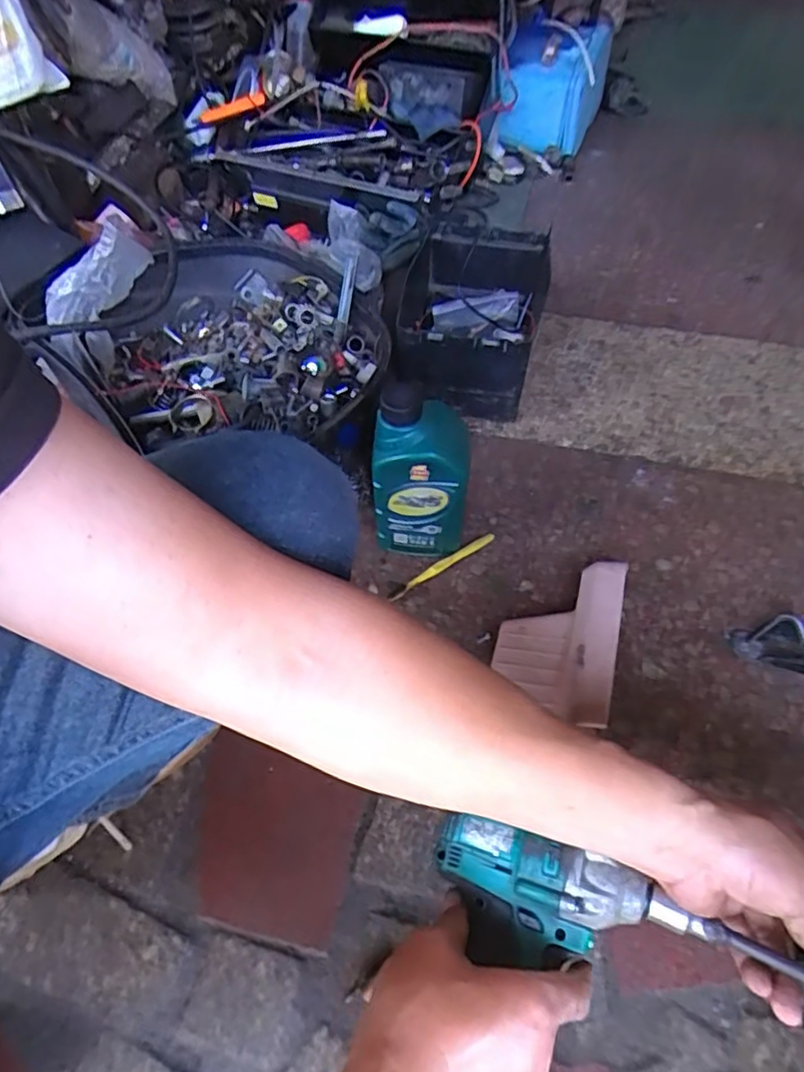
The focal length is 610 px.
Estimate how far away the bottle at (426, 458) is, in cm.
64.4
